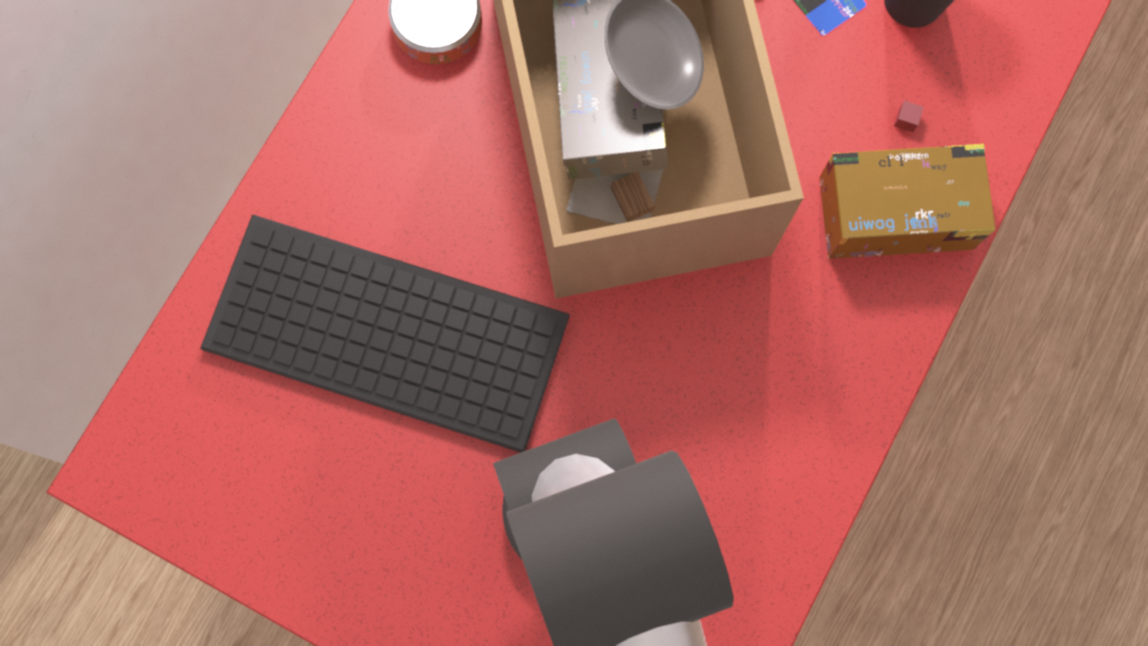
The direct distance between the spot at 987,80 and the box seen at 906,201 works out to 0.18 m.
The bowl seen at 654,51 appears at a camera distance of 1.18 m.
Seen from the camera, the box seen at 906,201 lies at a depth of 1.19 m.
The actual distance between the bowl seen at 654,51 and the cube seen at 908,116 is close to 0.25 m.
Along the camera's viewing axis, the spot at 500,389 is 1.20 m out.
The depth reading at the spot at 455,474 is 1.20 m.
